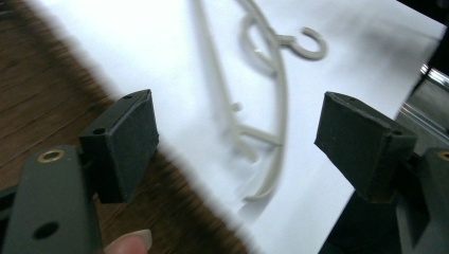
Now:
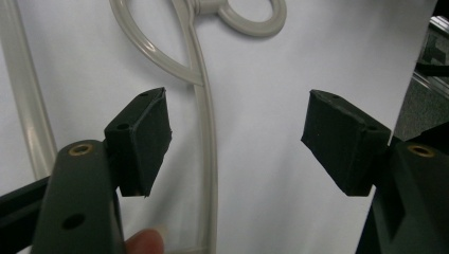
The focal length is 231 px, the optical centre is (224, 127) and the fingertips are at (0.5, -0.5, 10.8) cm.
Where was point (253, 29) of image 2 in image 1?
[309, 54]
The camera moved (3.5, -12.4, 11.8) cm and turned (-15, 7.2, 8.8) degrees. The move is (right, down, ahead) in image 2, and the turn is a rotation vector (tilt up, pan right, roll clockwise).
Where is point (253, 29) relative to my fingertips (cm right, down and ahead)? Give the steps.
Same point in image 1: (309, 54)
Lens distortion: small
With the camera's turn undone = (309, 54) rotated by (15, -7.2, -8.8) degrees = (268, -28)
Shift in y = -28 - 29 = -57 px
Pixels from centre = -28 - 127 = -155 px
Depth = (focal length * move down - pixels from centre * move ahead) / shift = (231 * (-12.4) - (-155) * 11.8) / (-57) = (-2864.4 - (-1829)) / (-57) = -1035.4 / (-57) = 18.2 cm
Right of the camera = (x - centre x) * depth / focal length = (253 - 224) * 18.2 / 231 = 2.3 cm
Down from the camera = (y - centre y) * depth / focal length = (29 - 127) * 18.2 / 231 = -7.7 cm
Offset = (right, down, depth) - fingertips = (2.3, -7.7, 18.2) - (0.5, -0.5, 10.8) = (1.8, -7.2, 7.4) cm
Would closing now pinch that exact spot? no
